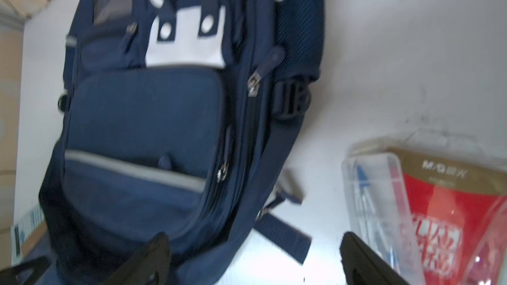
If a robot asked for the rightmost of the loose strap at (284, 240) and the red stationery packet at (440, 218) picked the loose strap at (284, 240), did it make a mistake?
Answer: yes
If you sort the loose strap at (284, 240) and the red stationery packet at (440, 218) by x ascending, which is at index 0, the red stationery packet at (440, 218) or the loose strap at (284, 240)?
Answer: the loose strap
